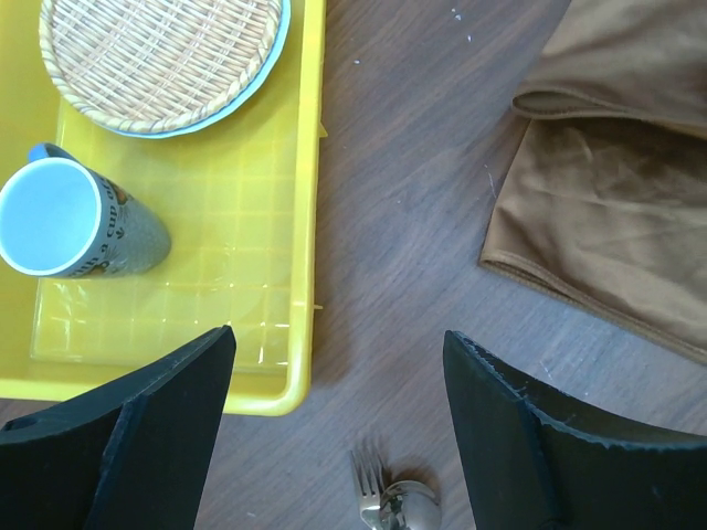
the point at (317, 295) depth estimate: 31.0cm
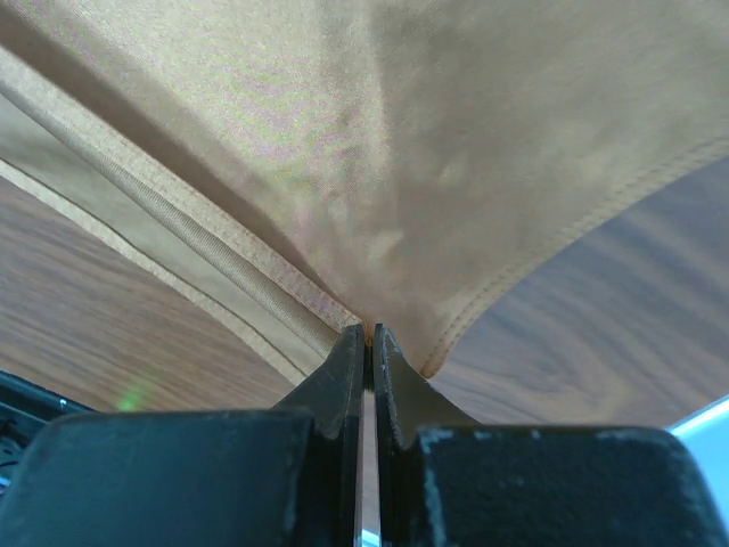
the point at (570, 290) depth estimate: 17.5cm
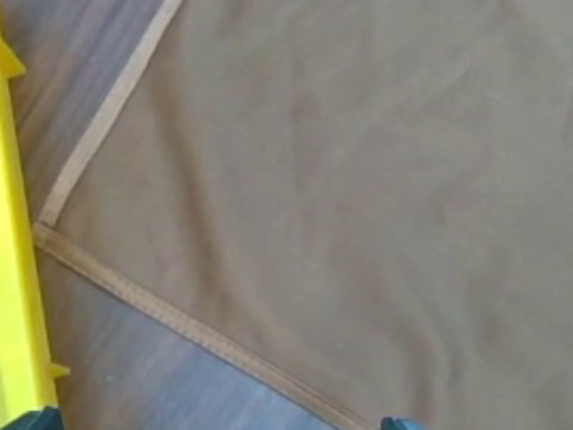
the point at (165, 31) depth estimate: 35.3cm
